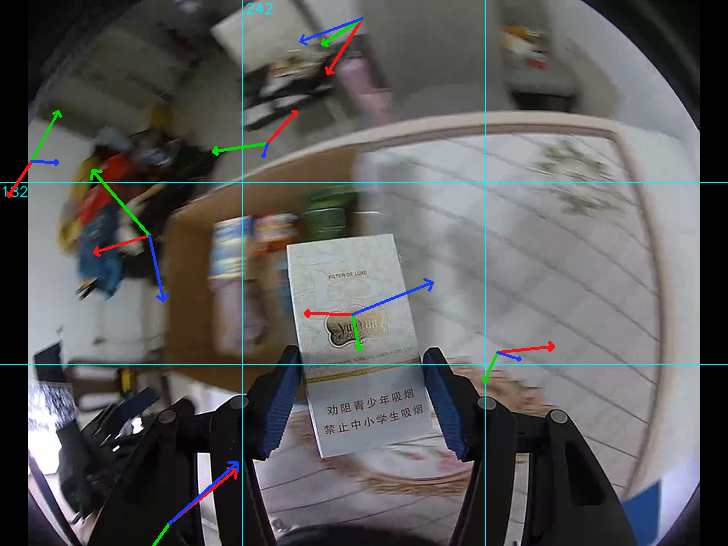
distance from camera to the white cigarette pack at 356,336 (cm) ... 12
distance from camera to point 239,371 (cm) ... 36
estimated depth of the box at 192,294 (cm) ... 36
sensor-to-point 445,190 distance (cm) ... 32
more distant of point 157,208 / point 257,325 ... point 157,208
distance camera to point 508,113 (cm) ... 29
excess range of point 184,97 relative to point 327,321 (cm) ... 207
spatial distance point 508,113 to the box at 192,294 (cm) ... 59
